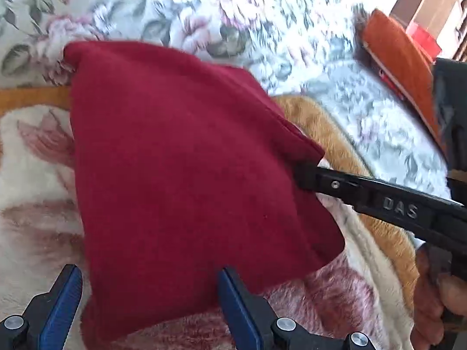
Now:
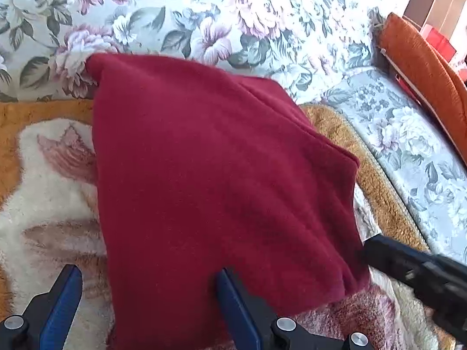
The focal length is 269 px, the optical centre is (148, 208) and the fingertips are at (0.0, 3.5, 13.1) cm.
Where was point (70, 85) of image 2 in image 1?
[51, 73]
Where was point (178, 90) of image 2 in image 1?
[156, 78]
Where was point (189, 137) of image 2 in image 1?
[165, 124]
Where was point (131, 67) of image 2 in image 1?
[109, 55]
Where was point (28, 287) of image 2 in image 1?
[5, 265]
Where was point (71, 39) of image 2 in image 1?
[52, 27]
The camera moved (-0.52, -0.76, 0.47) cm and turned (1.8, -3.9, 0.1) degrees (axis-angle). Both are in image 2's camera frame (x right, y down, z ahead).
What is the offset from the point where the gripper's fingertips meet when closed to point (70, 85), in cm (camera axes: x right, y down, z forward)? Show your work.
Same point in image 1: (51, 73)
Lens distortion: too large to triangulate
Depth: about 27.8 cm
Right of the camera: about -8.9 cm
Down from the camera: about -14.1 cm
Offset = (right, down, depth) - fingertips = (-8.9, -14.1, 27.8) - (0.0, 3.5, 13.1) = (-8.9, -17.6, 14.7) cm
Is that point where the fingertips would close? no
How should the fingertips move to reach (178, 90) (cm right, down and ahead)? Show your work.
Same point in image 1: (156, 78)
Lens distortion: too large to triangulate
Depth: about 17.8 cm
Right of the camera: about 2.2 cm
Down from the camera: about -8.4 cm
Offset = (right, down, depth) - fingertips = (2.2, -8.4, 17.8) - (0.0, 3.5, 13.1) = (2.2, -11.9, 4.7) cm
Is that point where the fingertips would close? no
